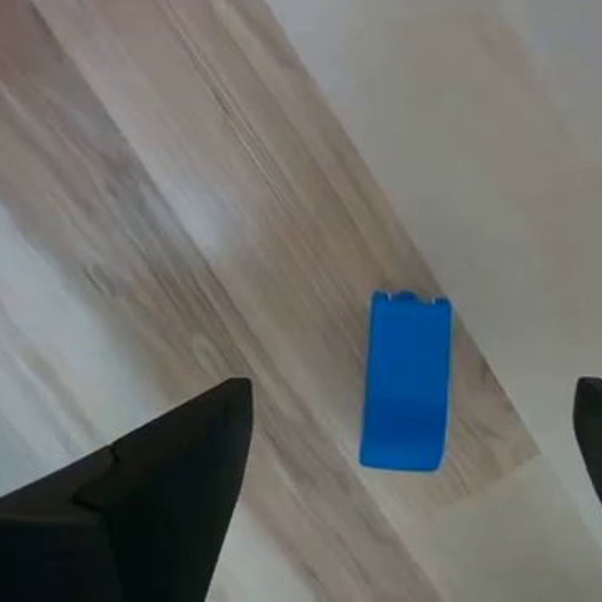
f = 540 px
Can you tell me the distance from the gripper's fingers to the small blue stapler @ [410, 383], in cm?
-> 0.6 centimeters
